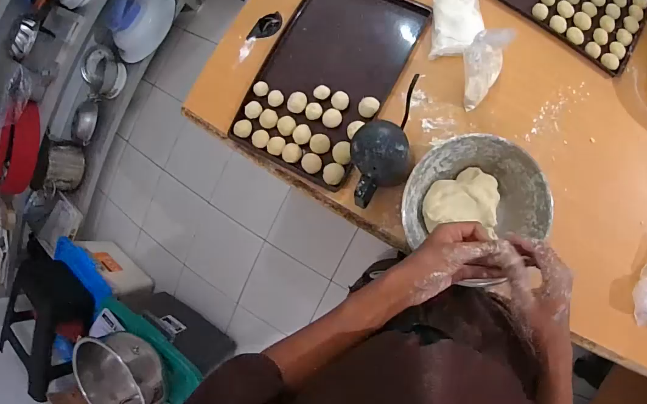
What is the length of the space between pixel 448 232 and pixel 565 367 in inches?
8.69

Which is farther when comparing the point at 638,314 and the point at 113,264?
the point at 113,264

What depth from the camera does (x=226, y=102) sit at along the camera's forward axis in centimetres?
68.4

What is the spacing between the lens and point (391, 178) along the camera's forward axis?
608 millimetres

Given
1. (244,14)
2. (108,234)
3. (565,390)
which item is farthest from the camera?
(108,234)

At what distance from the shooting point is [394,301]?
0.399 meters

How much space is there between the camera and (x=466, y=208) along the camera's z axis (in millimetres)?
528

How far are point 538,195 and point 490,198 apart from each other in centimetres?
7.6

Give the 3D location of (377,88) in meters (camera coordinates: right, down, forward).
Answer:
(0.087, -0.192, 0.612)

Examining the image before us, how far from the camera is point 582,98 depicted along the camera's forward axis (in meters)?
0.528

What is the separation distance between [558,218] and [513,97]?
0.741 ft

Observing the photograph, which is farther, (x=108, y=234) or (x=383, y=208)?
(x=108, y=234)

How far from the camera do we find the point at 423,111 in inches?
23.65

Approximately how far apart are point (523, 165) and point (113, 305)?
1375 mm

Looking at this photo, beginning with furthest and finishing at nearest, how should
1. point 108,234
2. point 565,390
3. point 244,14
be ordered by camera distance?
point 108,234, point 244,14, point 565,390

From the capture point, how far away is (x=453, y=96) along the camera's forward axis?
0.595m

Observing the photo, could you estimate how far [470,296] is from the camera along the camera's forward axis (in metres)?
0.510

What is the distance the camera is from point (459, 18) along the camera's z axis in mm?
547

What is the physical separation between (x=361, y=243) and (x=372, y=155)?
909 millimetres

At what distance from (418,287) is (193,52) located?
61.31 inches

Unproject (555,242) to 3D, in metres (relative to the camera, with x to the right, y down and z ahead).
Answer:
(0.391, 0.073, 0.548)

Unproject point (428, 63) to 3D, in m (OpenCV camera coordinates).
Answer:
(0.176, -0.244, 0.606)
